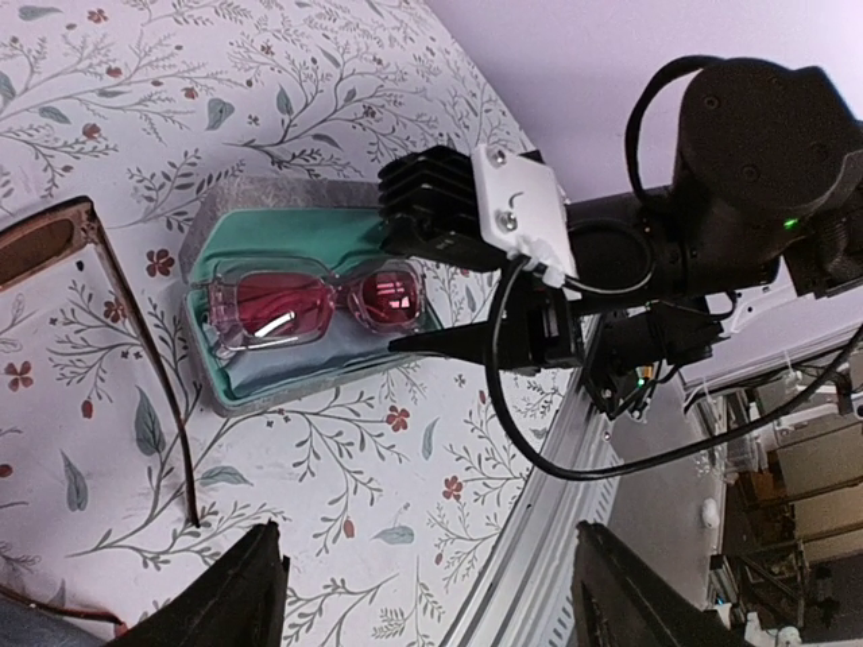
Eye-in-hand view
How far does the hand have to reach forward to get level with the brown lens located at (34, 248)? ~3.2 in
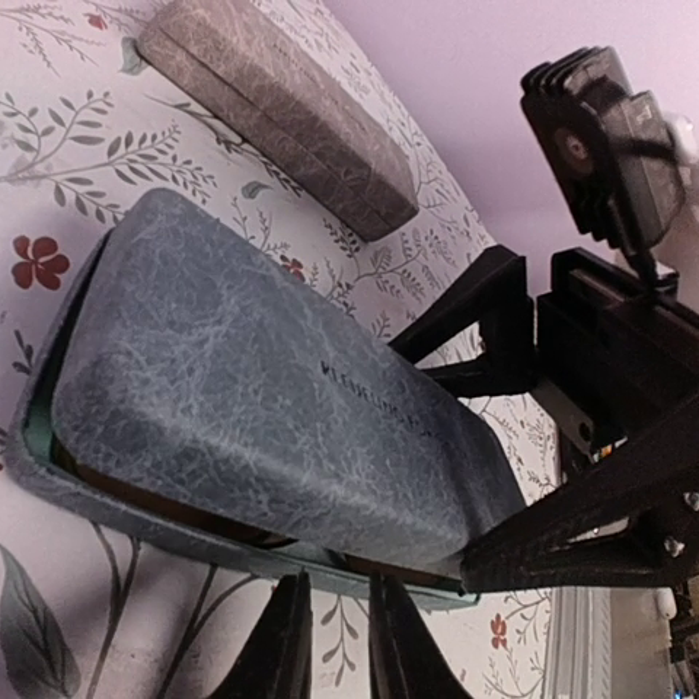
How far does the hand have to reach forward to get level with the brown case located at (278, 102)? ~6.2 in
